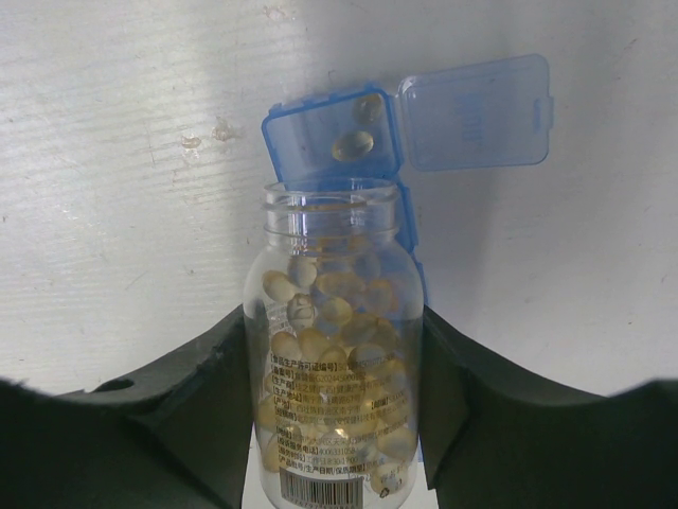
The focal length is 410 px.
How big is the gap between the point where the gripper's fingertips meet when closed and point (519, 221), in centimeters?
7.7

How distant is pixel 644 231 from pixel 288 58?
147 mm

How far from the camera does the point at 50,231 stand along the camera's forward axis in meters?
0.166

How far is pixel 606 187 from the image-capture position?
0.492ft

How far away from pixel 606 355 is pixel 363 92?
6.51 inches

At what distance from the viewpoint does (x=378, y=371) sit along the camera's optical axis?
10.3 cm

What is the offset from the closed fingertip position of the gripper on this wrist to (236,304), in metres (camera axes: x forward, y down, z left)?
(0.032, 0.003, 0.044)

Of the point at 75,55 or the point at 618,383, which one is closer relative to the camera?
the point at 75,55

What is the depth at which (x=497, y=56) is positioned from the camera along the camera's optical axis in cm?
13.0

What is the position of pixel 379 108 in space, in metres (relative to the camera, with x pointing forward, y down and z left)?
(0.119, -0.043, -0.011)

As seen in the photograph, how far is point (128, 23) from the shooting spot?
0.129 m

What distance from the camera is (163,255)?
17.0 cm

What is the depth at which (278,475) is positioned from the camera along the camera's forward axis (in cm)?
11.1

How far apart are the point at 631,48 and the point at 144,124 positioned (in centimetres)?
16.2

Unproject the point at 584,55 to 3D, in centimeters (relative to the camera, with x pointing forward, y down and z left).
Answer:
(12.9, -6.4, -7.7)

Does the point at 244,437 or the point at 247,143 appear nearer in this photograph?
the point at 244,437

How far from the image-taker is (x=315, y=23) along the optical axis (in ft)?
0.418

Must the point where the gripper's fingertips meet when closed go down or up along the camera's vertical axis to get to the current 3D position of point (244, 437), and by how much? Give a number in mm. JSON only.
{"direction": "down", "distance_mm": 33}

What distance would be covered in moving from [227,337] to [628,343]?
180 millimetres

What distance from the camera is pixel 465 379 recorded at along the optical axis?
0.078 metres

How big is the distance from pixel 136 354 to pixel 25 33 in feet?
0.447

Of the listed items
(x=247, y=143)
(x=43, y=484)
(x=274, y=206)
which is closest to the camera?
(x=43, y=484)

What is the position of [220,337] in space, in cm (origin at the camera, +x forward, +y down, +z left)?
(10.4, 2.0, 3.0)

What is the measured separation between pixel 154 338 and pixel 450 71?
16.9cm

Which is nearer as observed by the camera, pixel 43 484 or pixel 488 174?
pixel 43 484

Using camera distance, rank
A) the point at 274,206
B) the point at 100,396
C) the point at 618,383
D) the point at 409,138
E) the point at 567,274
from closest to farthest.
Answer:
the point at 100,396, the point at 274,206, the point at 409,138, the point at 567,274, the point at 618,383

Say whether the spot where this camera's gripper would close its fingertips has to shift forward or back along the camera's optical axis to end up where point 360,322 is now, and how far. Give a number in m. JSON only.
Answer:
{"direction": "back", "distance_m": 0.048}
